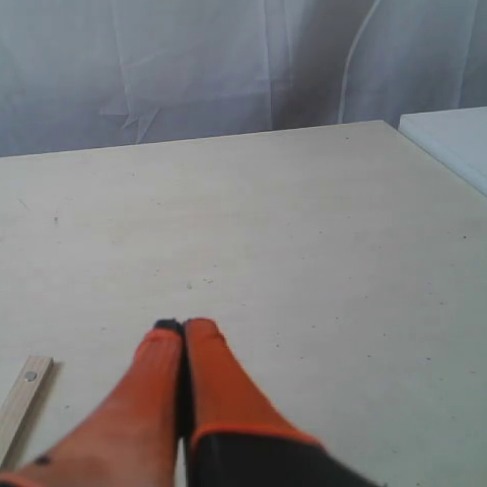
The holed stick within 150 mm of the fingers' ends?
No

